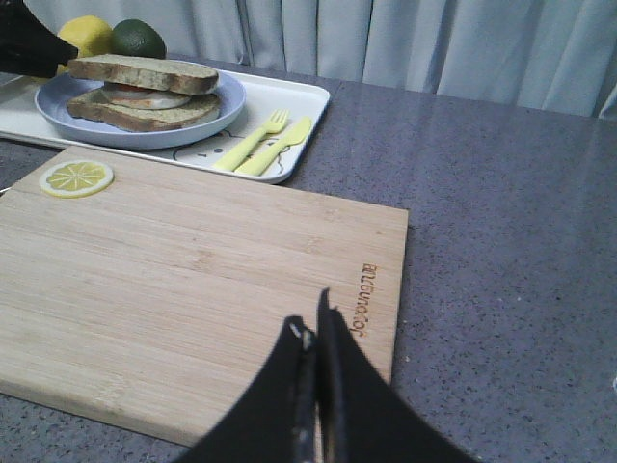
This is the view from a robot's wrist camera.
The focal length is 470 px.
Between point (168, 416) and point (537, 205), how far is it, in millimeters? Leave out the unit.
393

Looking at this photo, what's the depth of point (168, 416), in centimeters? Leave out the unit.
25

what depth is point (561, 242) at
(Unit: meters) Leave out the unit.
0.43

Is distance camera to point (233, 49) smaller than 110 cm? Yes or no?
yes

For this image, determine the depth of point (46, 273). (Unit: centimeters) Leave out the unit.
32

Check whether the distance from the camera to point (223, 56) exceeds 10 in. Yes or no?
yes

